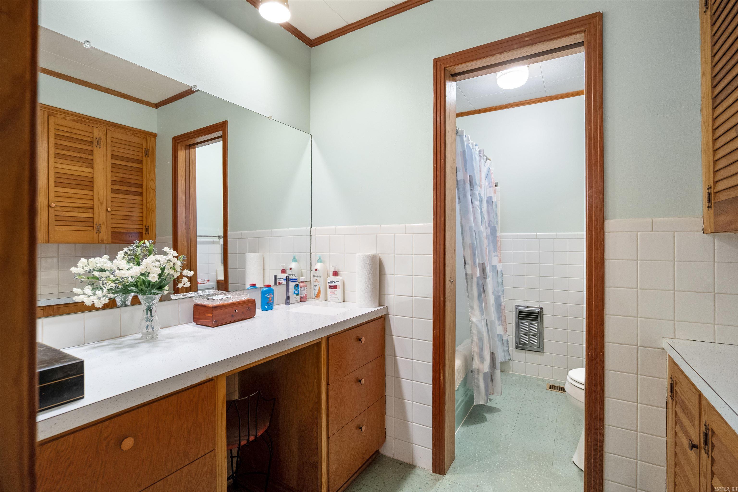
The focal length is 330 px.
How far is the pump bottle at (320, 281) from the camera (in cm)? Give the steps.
Opposite edges: (319, 255), (319, 300)
Actual size ≈ 27.5 cm
Size in the image = 300 - 255 = 45 px
Depth = focal length * actual size / size in the image = 330 * 27.5 / 45 = 201.7 cm
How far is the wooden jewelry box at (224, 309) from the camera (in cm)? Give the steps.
Opposite edges: (193, 317), (255, 302)
Actual size ≈ 29.3 cm
Size in the image = sqrt((255 - 193)^2 + (317 - 302)^2) = 64 px
Depth = focal length * actual size / size in the image = 330 * 29.3 / 64 = 151.1 cm
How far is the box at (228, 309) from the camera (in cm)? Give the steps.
Opposite edges: (193, 316), (255, 301)
Actual size ≈ 29.0 cm
Size in the image = sqrt((255 - 193)^2 + (316 - 301)^2) = 64 px
Depth = focal length * actual size / size in the image = 330 * 29.0 / 64 = 149.5 cm
